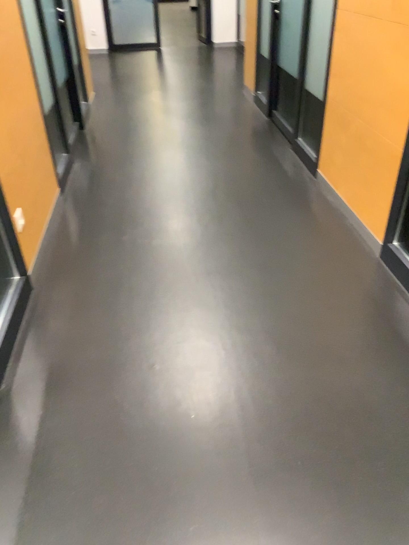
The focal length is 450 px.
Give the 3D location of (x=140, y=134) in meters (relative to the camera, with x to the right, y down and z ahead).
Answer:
(-0.57, -1.20, 4.10)

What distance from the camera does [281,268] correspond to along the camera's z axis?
239cm

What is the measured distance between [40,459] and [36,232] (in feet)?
4.35

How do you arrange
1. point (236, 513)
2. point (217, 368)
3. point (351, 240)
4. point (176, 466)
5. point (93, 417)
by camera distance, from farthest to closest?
point (351, 240)
point (217, 368)
point (93, 417)
point (176, 466)
point (236, 513)

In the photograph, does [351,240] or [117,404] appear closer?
[117,404]

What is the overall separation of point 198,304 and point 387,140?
127 centimetres

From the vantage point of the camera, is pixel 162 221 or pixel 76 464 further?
pixel 162 221

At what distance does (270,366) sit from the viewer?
1794mm

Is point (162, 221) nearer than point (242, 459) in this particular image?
No

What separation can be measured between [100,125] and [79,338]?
9.49 ft

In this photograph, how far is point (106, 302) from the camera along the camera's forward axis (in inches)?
85.4

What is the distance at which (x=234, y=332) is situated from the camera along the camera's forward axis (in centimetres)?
197

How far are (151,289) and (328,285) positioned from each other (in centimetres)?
87

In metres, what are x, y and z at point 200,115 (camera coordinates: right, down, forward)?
(-0.03, -1.56, 4.64)

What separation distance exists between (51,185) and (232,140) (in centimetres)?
191

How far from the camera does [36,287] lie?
228 cm

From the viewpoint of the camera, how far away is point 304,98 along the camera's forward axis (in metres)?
3.66

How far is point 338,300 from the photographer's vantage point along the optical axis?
2.13m

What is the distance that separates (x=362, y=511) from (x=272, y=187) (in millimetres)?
2269

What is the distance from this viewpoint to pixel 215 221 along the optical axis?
282cm

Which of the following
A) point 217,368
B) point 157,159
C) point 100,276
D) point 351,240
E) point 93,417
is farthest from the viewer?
point 157,159

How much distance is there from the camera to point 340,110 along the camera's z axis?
2.78 metres

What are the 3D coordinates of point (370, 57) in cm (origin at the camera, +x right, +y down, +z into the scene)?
(87, -109, 236)
